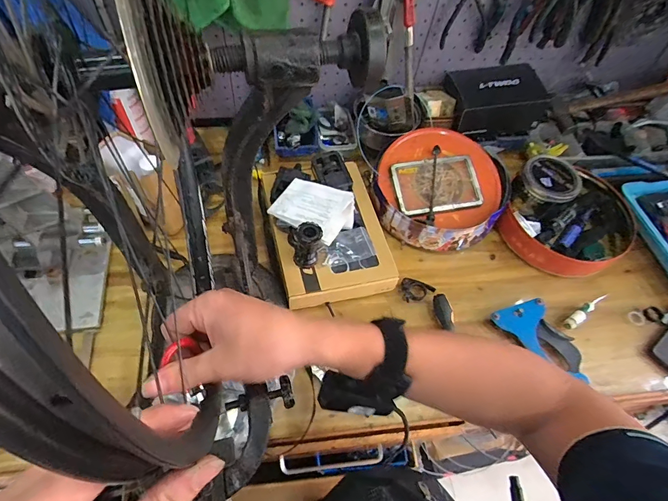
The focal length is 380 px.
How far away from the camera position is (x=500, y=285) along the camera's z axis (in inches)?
33.68

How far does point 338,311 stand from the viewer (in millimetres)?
753

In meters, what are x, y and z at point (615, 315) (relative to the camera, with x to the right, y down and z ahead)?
(0.632, 0.149, 0.873)

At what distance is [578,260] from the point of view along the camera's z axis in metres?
0.858

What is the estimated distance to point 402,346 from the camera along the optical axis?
0.306 m

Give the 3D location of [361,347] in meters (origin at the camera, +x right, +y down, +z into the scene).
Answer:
(0.021, 0.076, 0.290)

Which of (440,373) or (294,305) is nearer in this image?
(440,373)

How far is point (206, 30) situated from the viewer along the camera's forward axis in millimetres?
710

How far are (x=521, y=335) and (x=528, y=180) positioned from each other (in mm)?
359

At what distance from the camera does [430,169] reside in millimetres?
868

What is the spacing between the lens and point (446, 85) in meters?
0.995

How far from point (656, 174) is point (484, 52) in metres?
0.527

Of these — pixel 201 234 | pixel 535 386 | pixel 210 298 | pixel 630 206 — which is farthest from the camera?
pixel 630 206

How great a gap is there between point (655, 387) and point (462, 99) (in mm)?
748

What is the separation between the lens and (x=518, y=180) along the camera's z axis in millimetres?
916

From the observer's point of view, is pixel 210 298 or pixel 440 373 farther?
pixel 440 373

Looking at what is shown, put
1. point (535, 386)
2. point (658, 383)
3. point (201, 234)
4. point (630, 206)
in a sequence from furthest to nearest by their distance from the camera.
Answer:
point (630, 206) → point (658, 383) → point (201, 234) → point (535, 386)

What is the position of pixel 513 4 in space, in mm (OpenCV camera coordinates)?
(365, -499, 823)

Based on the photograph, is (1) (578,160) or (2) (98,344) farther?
(1) (578,160)

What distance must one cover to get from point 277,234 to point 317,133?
0.303 m

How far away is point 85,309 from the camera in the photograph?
698 millimetres

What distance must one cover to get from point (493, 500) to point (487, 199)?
1.123 meters

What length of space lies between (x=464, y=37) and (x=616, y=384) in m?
0.815
